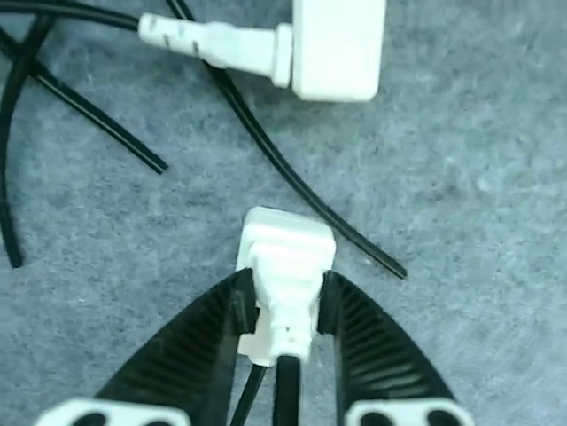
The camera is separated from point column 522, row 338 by 5.5 inches.
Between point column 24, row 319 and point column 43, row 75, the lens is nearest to point column 43, row 75.
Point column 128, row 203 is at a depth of 4.8 inches.
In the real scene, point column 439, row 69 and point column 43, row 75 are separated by 4.1 inches, point to point.
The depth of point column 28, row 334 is 5.7 inches.
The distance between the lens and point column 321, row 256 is 4.7 inches.
